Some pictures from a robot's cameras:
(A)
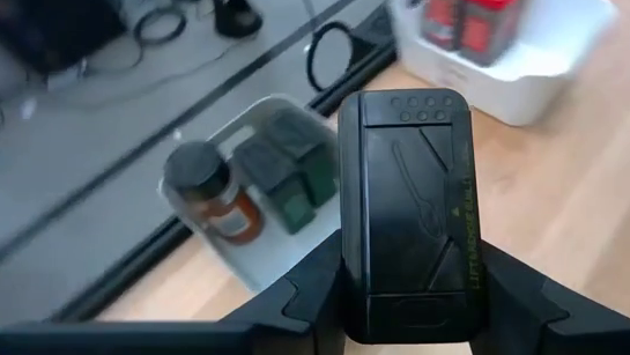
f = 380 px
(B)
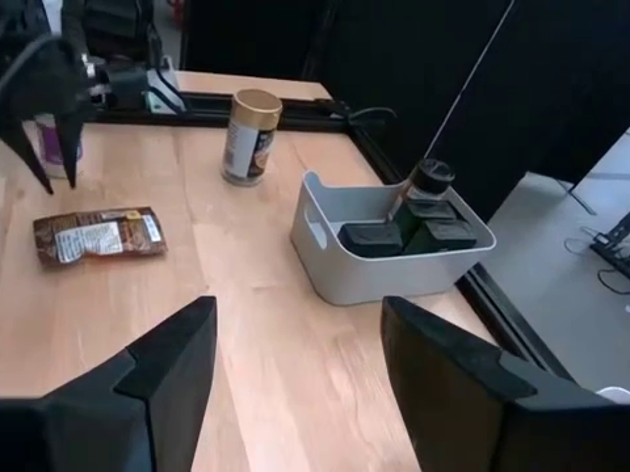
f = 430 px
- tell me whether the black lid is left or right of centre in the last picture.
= right
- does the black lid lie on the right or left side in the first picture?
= left
